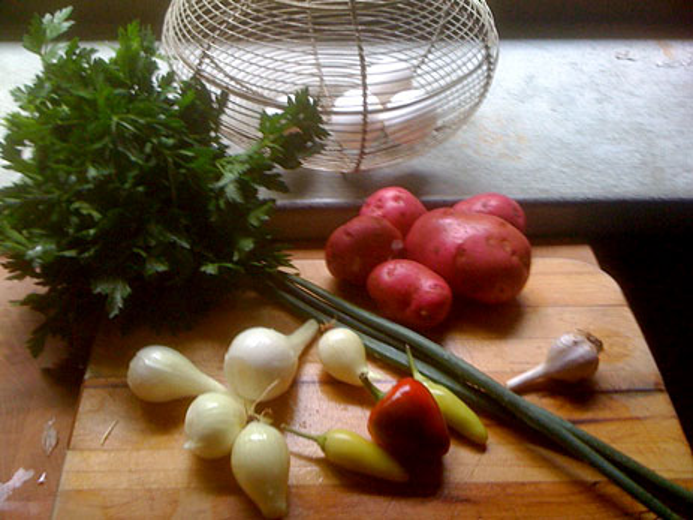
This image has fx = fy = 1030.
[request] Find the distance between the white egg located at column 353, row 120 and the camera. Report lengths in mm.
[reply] 882
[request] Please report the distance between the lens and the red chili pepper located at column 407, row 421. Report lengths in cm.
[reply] 71.6
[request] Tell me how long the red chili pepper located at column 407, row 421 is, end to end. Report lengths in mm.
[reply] 77
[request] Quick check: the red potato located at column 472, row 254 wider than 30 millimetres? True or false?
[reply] true
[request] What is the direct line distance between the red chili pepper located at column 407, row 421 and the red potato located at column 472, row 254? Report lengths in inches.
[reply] 6.5
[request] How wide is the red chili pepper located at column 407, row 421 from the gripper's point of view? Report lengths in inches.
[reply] 1.9
